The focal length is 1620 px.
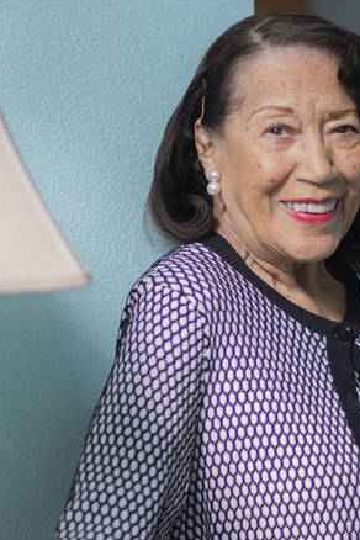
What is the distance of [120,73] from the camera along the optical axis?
1.66 meters

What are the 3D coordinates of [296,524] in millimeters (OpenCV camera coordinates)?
(108, 236, 1516)

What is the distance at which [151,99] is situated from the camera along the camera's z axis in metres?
1.69

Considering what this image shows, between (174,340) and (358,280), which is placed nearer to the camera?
(174,340)

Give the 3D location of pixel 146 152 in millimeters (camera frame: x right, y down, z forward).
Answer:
(-36, -123, 1695)

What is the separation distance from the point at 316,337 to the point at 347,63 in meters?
0.28

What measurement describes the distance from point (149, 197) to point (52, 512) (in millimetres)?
337

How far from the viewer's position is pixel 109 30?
164 centimetres

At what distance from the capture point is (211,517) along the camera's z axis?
1.53m

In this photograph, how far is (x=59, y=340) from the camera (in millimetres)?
1646

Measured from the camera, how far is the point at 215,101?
64.2 inches

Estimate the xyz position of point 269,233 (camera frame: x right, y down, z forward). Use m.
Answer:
(0.09, -0.04, 1.61)

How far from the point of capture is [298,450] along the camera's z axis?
5.01 feet

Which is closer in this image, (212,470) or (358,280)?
(212,470)

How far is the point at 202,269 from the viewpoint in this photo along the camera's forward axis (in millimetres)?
1582

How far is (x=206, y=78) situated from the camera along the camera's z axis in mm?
1644

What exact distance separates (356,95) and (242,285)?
223 millimetres

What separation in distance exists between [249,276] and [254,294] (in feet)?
0.08

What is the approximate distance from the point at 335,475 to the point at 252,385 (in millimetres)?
115

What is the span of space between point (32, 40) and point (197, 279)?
0.29 m
